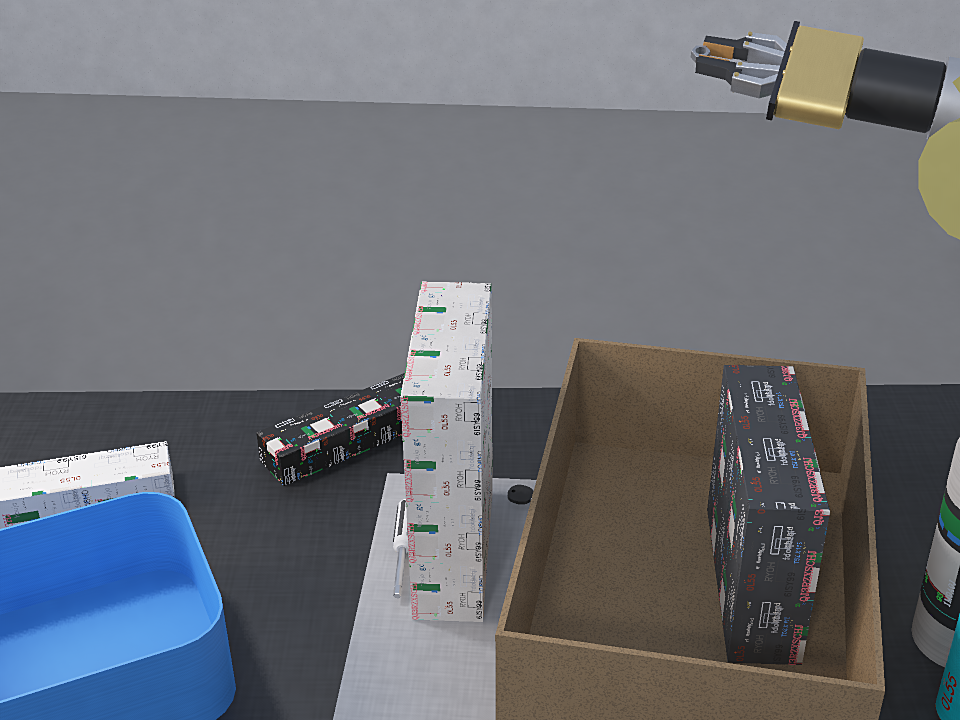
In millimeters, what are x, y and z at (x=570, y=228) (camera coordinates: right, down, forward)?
(243, -353, 3548)

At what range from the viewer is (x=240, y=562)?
1.147 m

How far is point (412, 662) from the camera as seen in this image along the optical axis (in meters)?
1.050

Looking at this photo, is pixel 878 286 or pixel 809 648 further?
pixel 878 286

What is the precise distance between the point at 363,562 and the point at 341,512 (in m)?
0.071

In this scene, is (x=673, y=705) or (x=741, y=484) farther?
(x=741, y=484)

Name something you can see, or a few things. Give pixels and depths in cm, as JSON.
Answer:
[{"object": "box", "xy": [332, 432], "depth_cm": 124.1}]

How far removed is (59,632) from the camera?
107.6 centimetres

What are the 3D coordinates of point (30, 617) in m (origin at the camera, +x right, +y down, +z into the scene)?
(-0.371, 0.212, 1.090)

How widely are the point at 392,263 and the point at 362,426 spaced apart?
7.120ft

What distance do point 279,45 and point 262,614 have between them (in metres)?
3.342

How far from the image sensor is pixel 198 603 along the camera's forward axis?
3.616 ft

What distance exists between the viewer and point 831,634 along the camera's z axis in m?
1.067

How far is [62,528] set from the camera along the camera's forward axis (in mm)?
1075

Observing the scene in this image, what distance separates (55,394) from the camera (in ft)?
4.453

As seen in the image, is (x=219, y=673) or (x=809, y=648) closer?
(x=219, y=673)

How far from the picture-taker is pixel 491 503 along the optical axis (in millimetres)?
1203

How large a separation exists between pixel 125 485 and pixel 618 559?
0.442 meters
